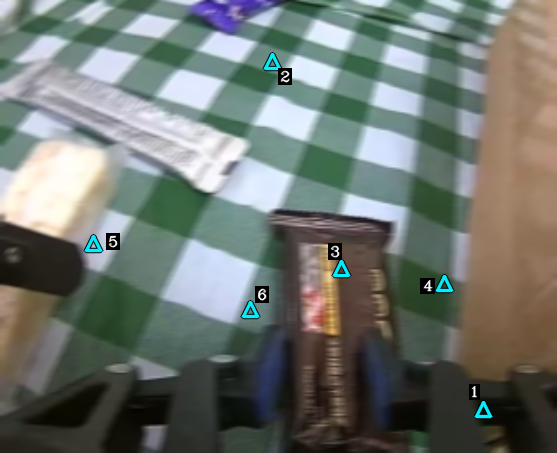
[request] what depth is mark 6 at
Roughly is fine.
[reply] Roughly 191 millimeters.
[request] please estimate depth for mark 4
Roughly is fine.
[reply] Roughly 212 millimeters.
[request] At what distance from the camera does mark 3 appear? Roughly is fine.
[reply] The depth is 164 millimeters.
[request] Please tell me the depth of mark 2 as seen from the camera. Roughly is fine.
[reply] About 306 millimeters.
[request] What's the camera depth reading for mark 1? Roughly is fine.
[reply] Looks like 81 millimeters.
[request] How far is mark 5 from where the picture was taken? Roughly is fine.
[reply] That's 198 millimeters.
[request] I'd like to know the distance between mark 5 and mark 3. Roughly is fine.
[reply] Roughly 111 millimeters.
